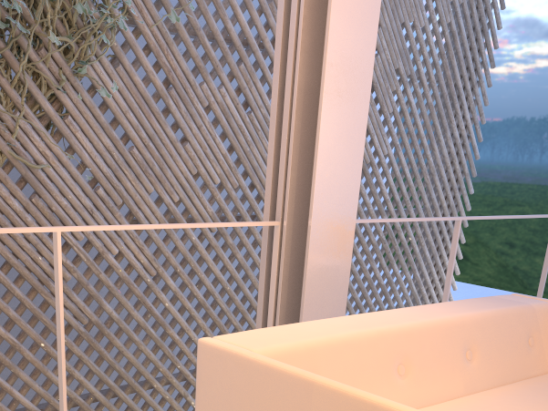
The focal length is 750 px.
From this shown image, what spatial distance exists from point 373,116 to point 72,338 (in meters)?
2.21

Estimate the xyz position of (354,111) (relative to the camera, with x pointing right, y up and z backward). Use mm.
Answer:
(172, 188, -1809)

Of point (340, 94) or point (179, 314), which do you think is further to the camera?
point (179, 314)

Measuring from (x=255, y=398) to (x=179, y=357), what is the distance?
2.67 meters

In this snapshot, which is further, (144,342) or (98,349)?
(144,342)

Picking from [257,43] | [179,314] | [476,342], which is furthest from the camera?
[257,43]

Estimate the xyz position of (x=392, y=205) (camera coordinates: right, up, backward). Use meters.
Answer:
(0.73, -0.02, -4.93)

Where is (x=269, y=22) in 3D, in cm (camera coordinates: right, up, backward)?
(-3, 79, -394)

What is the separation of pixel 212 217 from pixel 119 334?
728 millimetres

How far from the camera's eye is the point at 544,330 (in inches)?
69.1

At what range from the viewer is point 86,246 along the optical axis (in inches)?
129

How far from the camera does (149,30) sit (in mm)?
3390

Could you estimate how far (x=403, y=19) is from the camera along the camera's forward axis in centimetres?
475

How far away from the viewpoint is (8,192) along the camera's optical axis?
292 centimetres

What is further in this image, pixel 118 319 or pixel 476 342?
pixel 118 319

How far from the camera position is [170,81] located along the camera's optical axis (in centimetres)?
351

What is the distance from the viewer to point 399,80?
493cm

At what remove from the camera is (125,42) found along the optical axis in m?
3.39

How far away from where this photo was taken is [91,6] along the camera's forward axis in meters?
3.17

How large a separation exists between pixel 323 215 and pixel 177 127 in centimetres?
194

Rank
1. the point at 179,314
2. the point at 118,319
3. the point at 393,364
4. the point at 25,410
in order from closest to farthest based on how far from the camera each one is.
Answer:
the point at 393,364, the point at 25,410, the point at 118,319, the point at 179,314

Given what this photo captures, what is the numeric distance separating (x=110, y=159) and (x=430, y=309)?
77.9 inches

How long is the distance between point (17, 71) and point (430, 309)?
195cm
